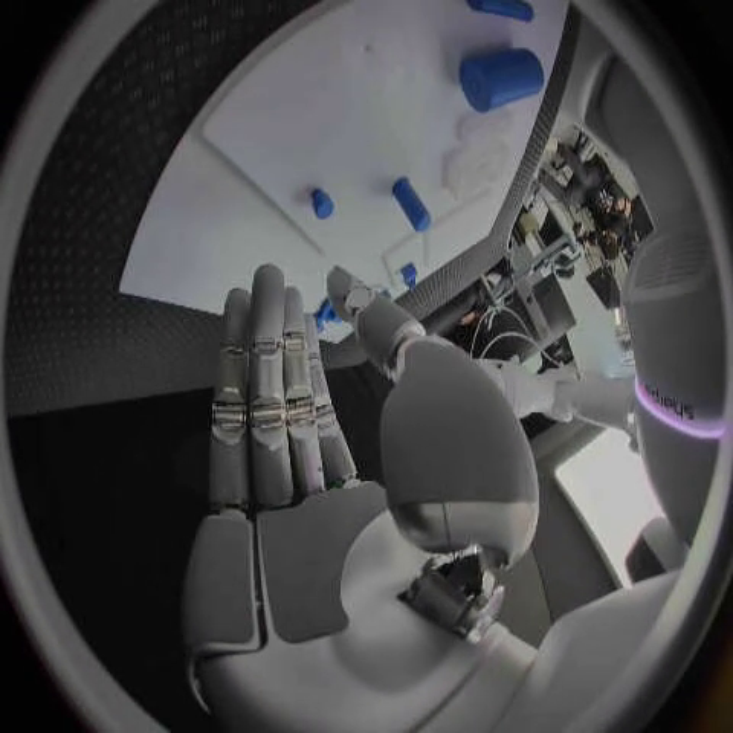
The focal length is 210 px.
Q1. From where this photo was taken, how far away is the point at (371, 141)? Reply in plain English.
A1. From the viewpoint of this photo, the point at (371, 141) is 10.5 cm away.

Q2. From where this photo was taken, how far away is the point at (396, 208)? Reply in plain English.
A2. From the viewpoint of this photo, the point at (396, 208) is 17.4 cm away.

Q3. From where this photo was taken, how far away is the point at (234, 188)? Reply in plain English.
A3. From the viewpoint of this photo, the point at (234, 188) is 9.3 cm away.

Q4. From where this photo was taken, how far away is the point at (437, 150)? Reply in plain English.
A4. From the viewpoint of this photo, the point at (437, 150) is 13.3 cm away.

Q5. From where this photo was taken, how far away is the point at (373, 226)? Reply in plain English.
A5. From the viewpoint of this photo, the point at (373, 226) is 18.3 cm away.

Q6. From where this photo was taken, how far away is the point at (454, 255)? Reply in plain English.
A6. From the viewpoint of this photo, the point at (454, 255) is 36.0 cm away.

